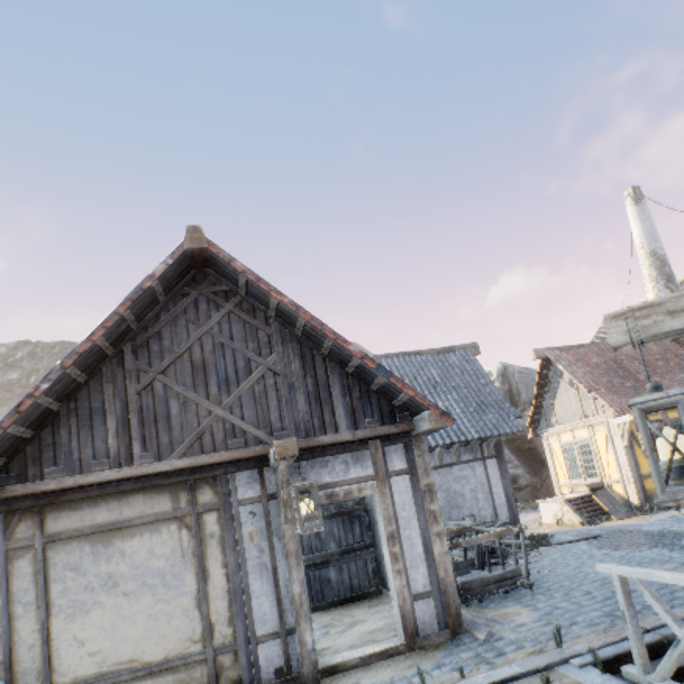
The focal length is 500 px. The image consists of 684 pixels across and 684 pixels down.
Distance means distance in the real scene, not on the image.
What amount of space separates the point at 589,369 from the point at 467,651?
12.6 m

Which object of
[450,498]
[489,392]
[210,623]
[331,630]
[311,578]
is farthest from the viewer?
[489,392]

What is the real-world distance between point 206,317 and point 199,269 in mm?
723

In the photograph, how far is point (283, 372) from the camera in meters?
7.20

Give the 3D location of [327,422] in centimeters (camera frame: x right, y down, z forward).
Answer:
(-19, 118, 711)

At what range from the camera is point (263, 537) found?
6.73m

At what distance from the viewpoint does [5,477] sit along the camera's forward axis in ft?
20.5

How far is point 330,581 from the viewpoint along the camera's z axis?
1031 centimetres

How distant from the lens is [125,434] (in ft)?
21.8

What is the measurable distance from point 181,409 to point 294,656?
11.7 feet

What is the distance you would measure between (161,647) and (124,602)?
0.73m

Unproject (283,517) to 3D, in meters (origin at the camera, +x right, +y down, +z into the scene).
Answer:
(-0.76, 2.36, 6.56)

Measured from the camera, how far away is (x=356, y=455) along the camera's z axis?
729 cm

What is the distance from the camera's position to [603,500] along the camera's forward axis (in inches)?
568

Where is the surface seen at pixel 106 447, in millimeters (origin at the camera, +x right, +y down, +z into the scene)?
(-2948, 1378, 6561)

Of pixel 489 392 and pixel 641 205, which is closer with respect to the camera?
pixel 489 392

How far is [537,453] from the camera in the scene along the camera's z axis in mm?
21969

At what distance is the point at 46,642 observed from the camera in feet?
19.6

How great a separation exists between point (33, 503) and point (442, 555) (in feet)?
17.8

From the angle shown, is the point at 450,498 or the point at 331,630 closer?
the point at 331,630

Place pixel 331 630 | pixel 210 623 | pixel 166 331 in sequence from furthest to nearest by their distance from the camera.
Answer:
pixel 331 630 > pixel 166 331 > pixel 210 623

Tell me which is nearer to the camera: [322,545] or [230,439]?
[230,439]

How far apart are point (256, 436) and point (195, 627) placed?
2504 mm
